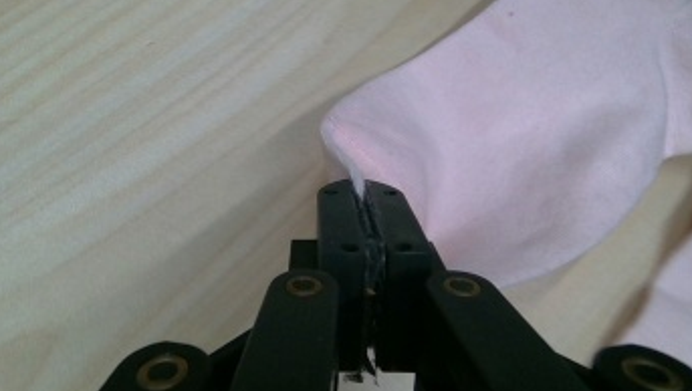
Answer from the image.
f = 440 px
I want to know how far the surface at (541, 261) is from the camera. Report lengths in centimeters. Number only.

12.8

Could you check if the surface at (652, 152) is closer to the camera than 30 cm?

Yep

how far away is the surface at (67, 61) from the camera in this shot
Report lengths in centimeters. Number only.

12.9

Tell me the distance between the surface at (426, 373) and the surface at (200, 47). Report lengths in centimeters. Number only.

11.7

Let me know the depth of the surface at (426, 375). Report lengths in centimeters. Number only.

7.8

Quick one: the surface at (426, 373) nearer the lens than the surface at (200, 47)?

Yep

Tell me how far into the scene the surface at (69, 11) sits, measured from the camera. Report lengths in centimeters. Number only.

13.2

